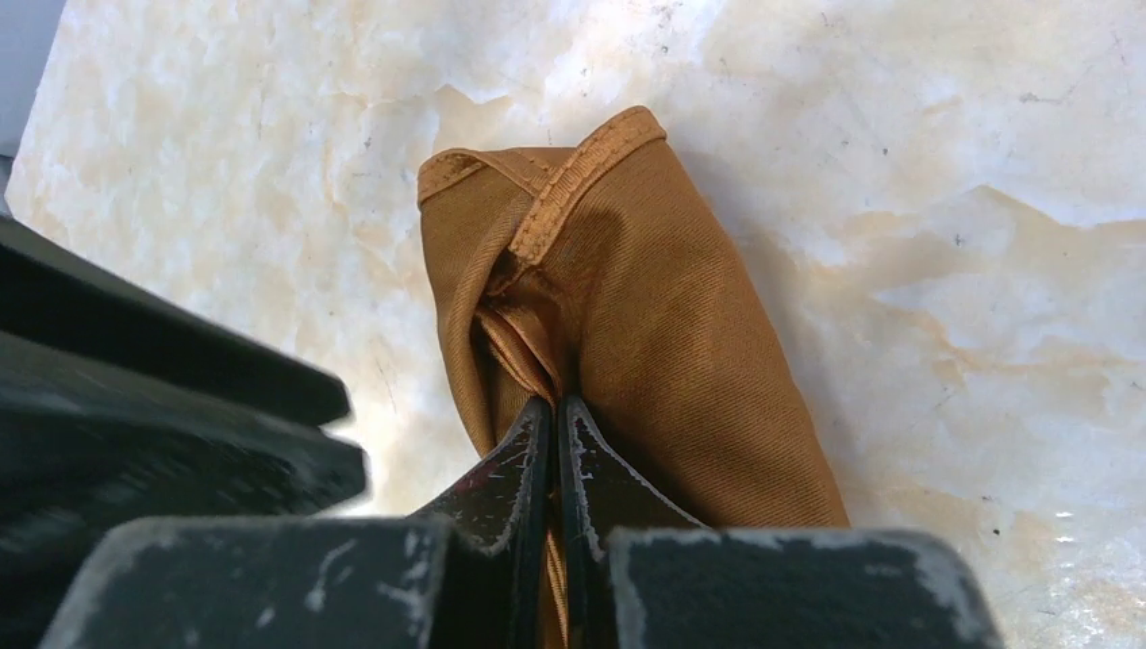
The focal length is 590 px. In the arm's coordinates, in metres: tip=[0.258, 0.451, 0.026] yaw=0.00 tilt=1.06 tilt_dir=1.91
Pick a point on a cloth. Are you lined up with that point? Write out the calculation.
Cloth: at (595, 294)
Going straight down, the gripper lands at: (576, 408)
Gap right in the picture ≈ 0.022 m
Gap up in the picture ≈ 0.025 m
Picture right, in the arm's axes = (cos(yaw), sin(yaw)) = (cos(0.00), sin(0.00)) = (1.000, 0.000)
Picture up, in the arm's axes = (-sin(yaw), cos(yaw)) = (0.000, 1.000)
Move = gap right × picture right + gap up × picture up = 0.022 × (1.000, 0.000) + 0.025 × (0.000, 1.000) = (0.022, 0.025) m
Goal = tip + move = (0.258, 0.451) + (0.022, 0.025) = (0.280, 0.476) m
Length of the move = √(0.022² + 0.025²) = 0.033 m
Lined up (within 0.02 m)? 0.033 ≥ 0.02, so no
